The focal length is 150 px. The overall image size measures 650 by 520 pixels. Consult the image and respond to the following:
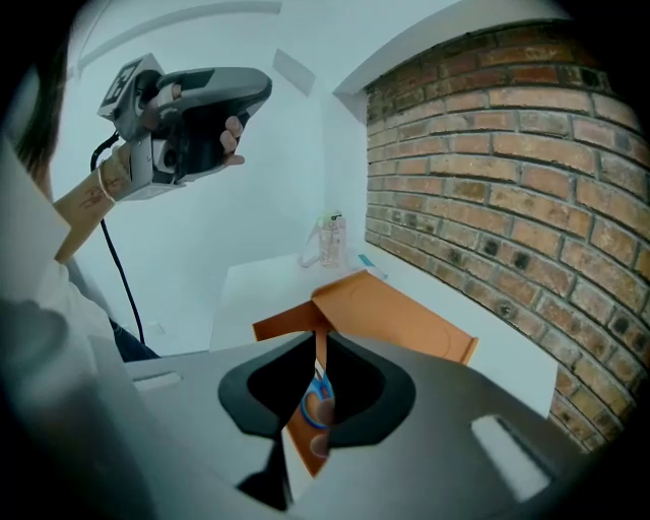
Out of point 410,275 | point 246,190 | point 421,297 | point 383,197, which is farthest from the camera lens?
point 383,197

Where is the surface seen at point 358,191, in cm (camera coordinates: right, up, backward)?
(15.3, 28.6, -63.7)

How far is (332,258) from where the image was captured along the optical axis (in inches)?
19.41

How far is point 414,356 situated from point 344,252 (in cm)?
42.8

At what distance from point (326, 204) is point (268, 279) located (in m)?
0.379

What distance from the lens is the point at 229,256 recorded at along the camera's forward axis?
0.546 metres

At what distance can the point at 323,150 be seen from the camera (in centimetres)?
53.2

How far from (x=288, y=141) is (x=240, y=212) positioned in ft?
1.049

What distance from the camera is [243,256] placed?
565mm

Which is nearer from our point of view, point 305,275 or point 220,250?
point 305,275

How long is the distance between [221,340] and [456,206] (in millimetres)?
632

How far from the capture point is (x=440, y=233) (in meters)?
0.377

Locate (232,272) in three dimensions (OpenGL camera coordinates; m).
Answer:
(-0.325, -0.060, -0.493)

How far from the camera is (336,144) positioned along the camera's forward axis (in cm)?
53.4

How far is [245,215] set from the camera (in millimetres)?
522

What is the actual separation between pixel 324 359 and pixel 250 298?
0.254 meters

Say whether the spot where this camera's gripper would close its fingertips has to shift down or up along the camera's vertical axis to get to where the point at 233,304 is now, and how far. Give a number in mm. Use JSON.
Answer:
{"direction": "down", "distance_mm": 72}

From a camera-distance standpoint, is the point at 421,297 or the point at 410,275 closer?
the point at 421,297

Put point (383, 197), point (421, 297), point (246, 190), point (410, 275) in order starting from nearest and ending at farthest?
1. point (421, 297)
2. point (410, 275)
3. point (246, 190)
4. point (383, 197)

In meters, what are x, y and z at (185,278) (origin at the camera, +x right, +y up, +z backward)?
(-0.595, -0.099, -0.521)

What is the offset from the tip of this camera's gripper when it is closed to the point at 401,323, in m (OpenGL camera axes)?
(0.125, -0.049, -0.097)

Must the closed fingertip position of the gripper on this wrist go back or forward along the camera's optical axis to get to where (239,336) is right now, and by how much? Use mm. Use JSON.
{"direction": "forward", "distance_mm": 157}

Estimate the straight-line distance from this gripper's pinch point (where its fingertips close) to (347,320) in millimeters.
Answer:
134

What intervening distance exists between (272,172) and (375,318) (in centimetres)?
56.2

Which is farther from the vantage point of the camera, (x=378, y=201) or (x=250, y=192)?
(x=378, y=201)

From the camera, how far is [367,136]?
1.792 feet

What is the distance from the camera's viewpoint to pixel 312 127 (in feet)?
1.582
